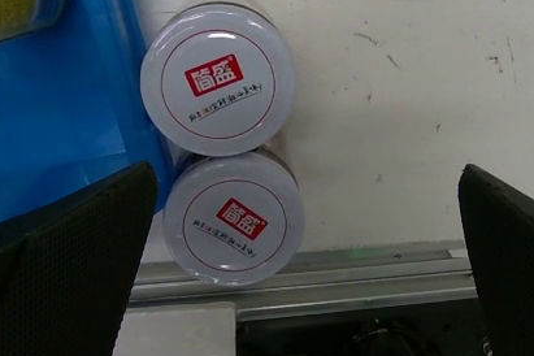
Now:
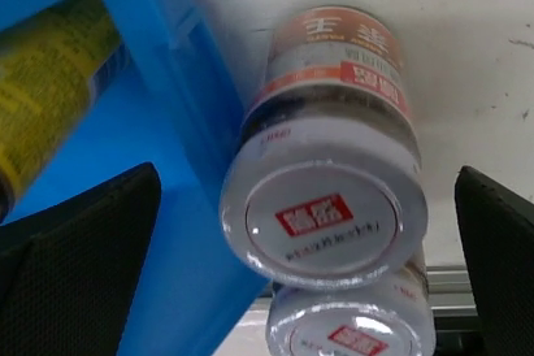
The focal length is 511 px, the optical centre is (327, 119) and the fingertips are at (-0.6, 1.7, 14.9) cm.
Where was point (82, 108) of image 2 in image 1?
[28, 13]
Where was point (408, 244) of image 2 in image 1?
[282, 107]
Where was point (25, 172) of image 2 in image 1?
out of view
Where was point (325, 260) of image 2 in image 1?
[219, 125]
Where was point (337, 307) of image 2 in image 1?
[227, 175]
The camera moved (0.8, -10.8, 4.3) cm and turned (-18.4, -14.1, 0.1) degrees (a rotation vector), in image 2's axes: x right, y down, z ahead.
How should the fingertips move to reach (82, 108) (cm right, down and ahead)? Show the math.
Match in image 1: (28, 13)
Lens distortion: small
Corrected for the turn = (28, 13) rotated by (18.4, 14.1, -0.1) degrees = (154, -154)
Shift in y = -154 − 108 = -262 px
Pixels from centre = -154 − 119 = -273 px
Depth = (focal length × move down − pixels from centre × move ahead) / shift = (511 × (-10.8) − (-273) × 4.3) / (-262) = (-5518.8 − (-1173.9)) / (-262) = -4344.9 / (-262) = 16.6 cm
Right of the camera = (x − centre x) × depth / focal length = (82 − 327) × 16.6 / 511 = -8.0 cm
Down from the camera = (y − centre y) × depth / focal length = (108 − 119) × 16.6 / 511 = -0.4 cm
Offset = (right, down, depth) − fingertips = (-8.0, -0.4, 16.6) − (-0.6, 1.7, 14.9) = (-7.4, -2.1, 1.7) cm
Between the fingers? no
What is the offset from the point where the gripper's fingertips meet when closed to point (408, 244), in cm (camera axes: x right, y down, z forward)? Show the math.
Match in image 1: (282, 107)
Lens distortion: small
Corrected for the turn = (282, 107) rotated by (18.4, 14.1, -0.1) degrees = (411, -66)
Shift in y = -66 − 244 = -310 px
Pixels from centre = -66 − 119 = -185 px
Depth = (focal length × move down − pixels from centre × move ahead) / shift = (511 × (-10.8) − (-185) × 4.3) / (-310) = (-5518.8 − (-795.5)) / (-310) = -4723.3 / (-310) = 15.2 cm
Right of the camera = (x − centre x) × depth / focal length = (408 − 327) × 15.2 / 511 = 2.4 cm
Down from the camera = (y − centre y) × depth / focal length = (244 − 119) × 15.2 / 511 = 3.7 cm
Offset = (right, down, depth) − fingertips = (2.4, 3.7, 15.2) − (-0.6, 1.7, 14.9) = (3.0, 2.0, 0.3) cm
Between the fingers? maybe
